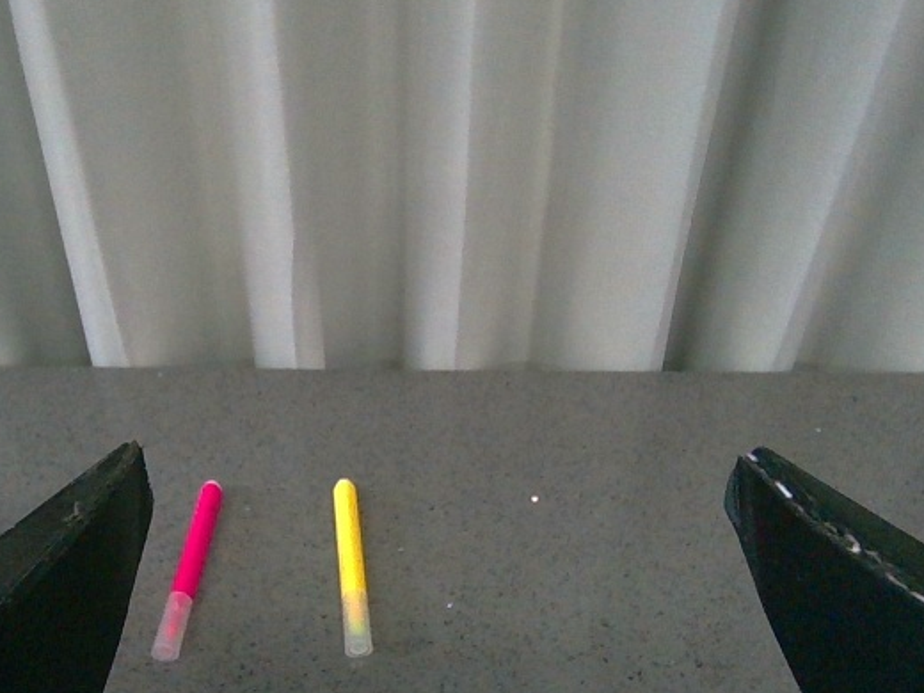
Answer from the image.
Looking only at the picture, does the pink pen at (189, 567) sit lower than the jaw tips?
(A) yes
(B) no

(A) yes

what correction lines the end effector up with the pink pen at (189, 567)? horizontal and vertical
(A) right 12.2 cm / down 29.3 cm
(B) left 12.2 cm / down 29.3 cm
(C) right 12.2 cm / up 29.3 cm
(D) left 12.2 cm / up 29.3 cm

(B) left 12.2 cm / down 29.3 cm

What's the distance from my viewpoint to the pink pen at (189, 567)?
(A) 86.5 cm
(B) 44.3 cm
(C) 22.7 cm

(B) 44.3 cm

